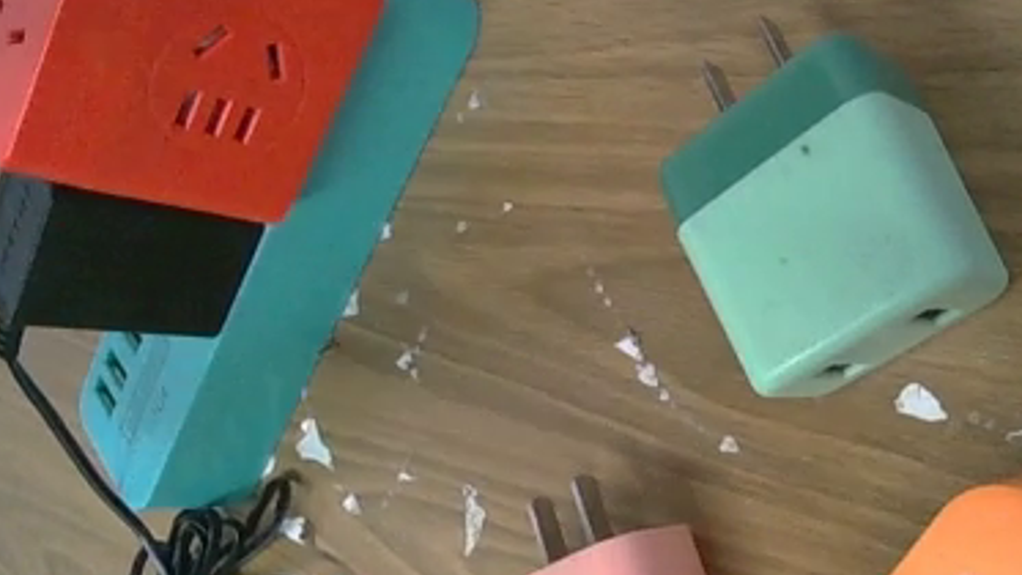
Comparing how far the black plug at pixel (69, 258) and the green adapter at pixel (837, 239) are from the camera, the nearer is the green adapter.
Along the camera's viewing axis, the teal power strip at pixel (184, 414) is 0.269 meters out.
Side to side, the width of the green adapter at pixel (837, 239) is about 0.043 meters.
